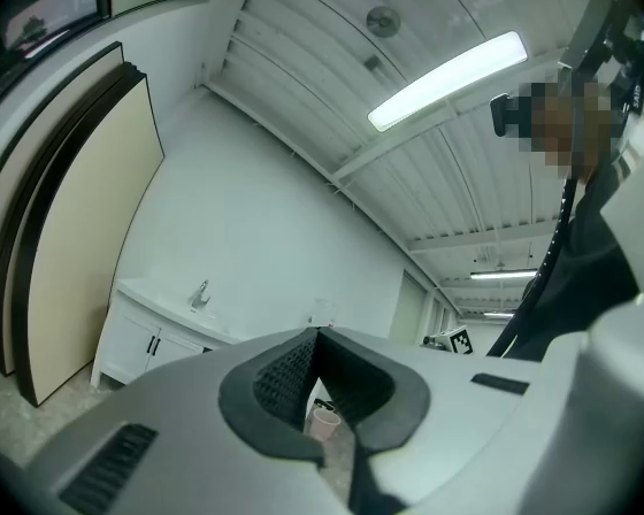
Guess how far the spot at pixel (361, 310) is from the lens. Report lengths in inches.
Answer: 99.4 in
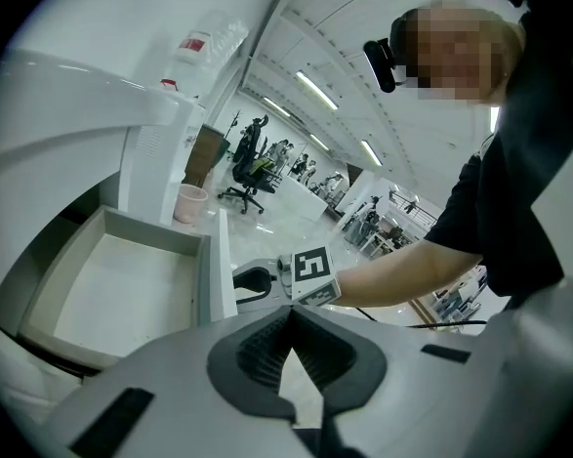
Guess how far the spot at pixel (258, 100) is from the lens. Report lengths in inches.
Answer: 171.9 in
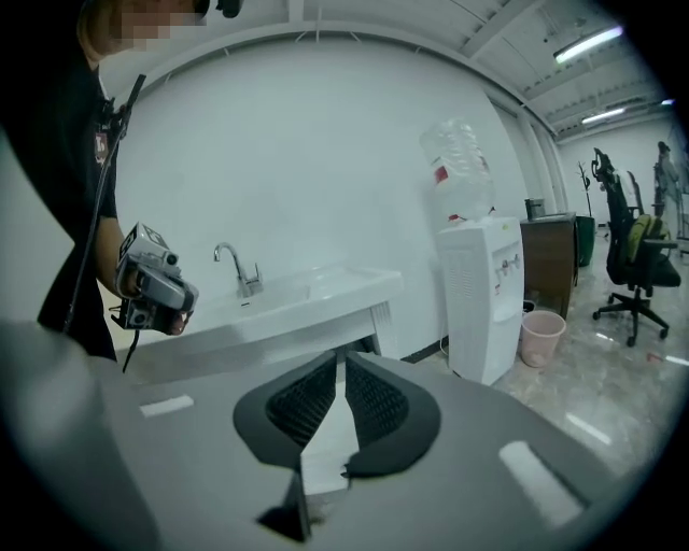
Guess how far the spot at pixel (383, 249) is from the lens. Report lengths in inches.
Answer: 34.4 in
